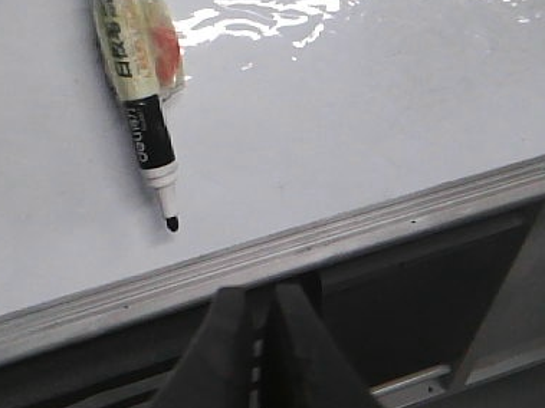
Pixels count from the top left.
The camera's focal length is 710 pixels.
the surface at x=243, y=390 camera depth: 0.086 metres
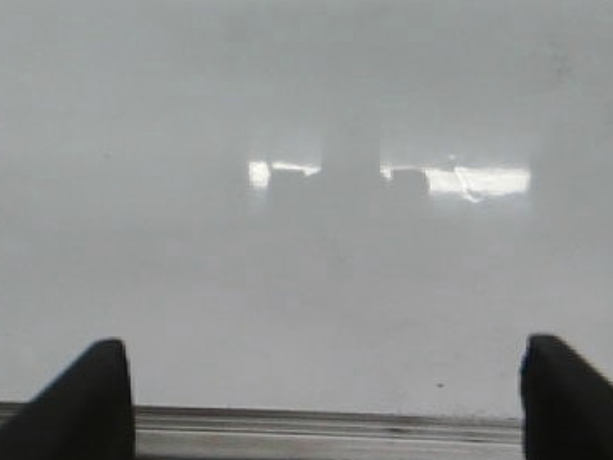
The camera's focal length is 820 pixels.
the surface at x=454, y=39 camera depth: 0.284 metres
